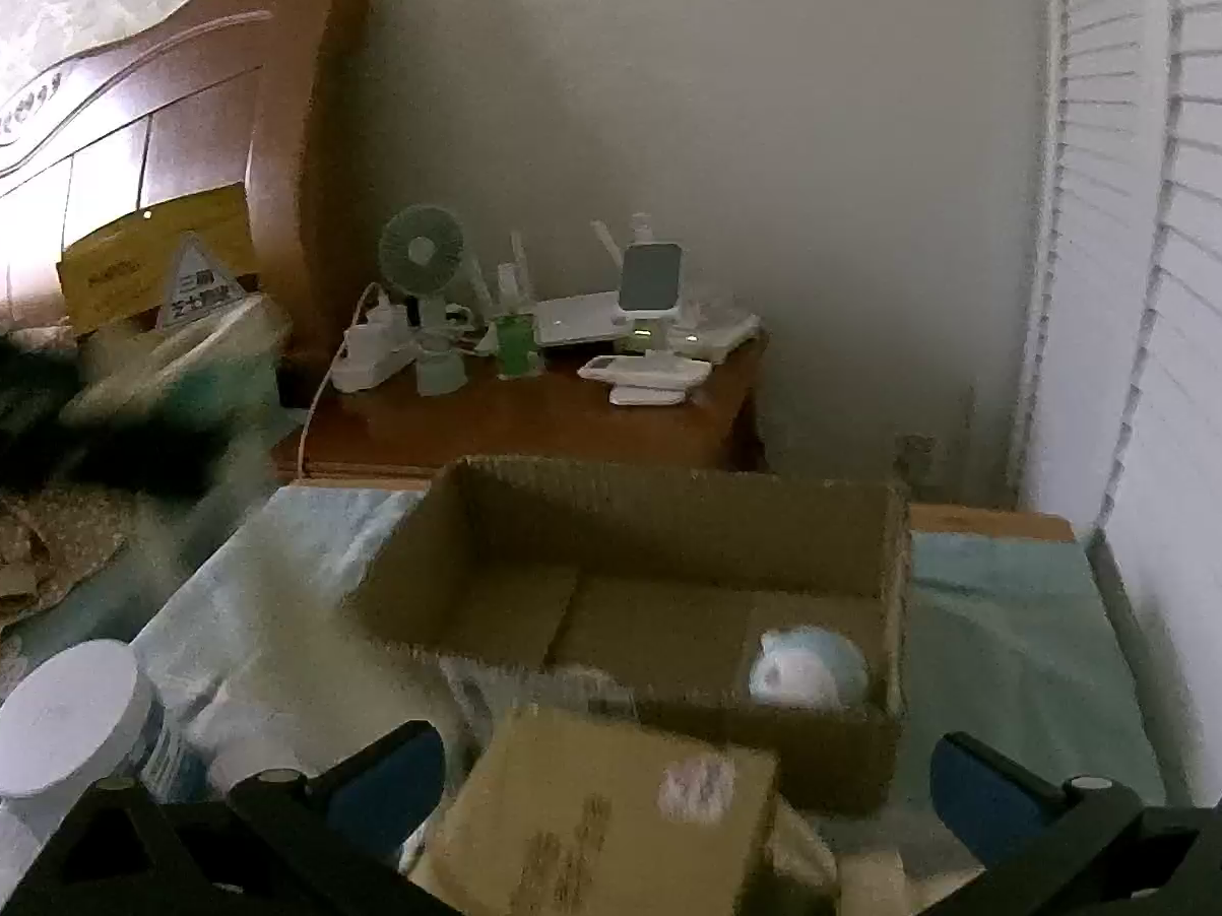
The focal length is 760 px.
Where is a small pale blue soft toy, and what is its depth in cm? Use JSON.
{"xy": [805, 670], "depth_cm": 27.0}
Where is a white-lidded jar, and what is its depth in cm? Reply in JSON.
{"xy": [78, 726], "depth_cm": 22.6}
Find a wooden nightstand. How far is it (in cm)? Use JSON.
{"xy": [532, 419], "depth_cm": 71.2}
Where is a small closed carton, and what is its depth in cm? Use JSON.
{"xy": [605, 826], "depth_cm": 20.8}
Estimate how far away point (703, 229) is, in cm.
86.3
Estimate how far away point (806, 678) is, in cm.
26.7
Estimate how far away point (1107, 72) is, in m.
0.47
